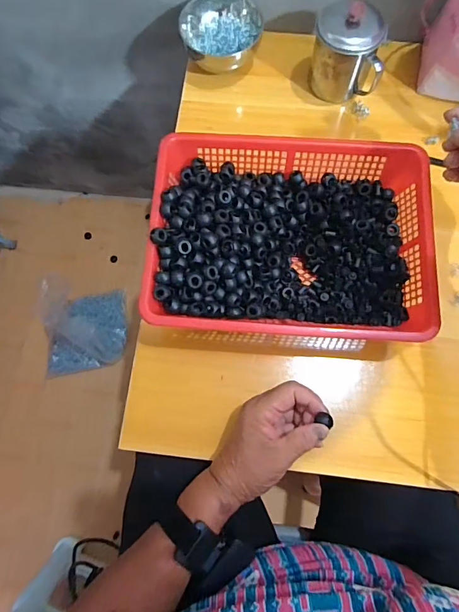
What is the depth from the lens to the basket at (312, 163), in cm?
44.9
